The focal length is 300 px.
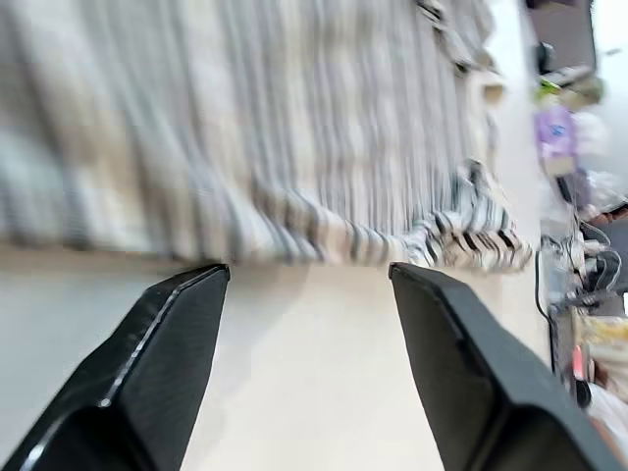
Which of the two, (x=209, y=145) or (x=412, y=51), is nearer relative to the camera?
(x=209, y=145)

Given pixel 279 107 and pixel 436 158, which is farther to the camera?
pixel 436 158

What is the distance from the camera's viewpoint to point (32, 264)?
0.07 metres

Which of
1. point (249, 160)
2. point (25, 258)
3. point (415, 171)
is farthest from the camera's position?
point (415, 171)

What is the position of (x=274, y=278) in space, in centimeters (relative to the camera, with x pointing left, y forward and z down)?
(1.5, 11.0, 1.0)

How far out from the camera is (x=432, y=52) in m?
0.25

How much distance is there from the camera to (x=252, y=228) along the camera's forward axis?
0.09 metres

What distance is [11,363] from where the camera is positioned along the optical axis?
6.6 cm

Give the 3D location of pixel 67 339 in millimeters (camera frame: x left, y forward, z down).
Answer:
(60, 72, 21)

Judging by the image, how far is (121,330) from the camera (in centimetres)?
6.1

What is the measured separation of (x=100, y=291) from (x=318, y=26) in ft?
0.41

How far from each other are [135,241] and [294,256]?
0.05m

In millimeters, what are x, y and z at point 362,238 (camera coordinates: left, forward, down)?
(-22, 133, -6)

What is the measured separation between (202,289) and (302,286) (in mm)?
49

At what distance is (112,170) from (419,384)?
9.4 cm

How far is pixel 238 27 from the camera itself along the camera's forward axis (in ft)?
0.32

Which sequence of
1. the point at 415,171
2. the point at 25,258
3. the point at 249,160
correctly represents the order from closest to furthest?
the point at 25,258
the point at 249,160
the point at 415,171

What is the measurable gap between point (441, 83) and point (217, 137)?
0.24 meters

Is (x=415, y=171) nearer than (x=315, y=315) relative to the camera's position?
No

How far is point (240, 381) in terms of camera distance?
0.331 ft

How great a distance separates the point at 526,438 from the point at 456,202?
8.83 inches

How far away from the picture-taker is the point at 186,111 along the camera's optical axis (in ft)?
0.28

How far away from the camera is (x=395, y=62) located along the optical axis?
0.19 m
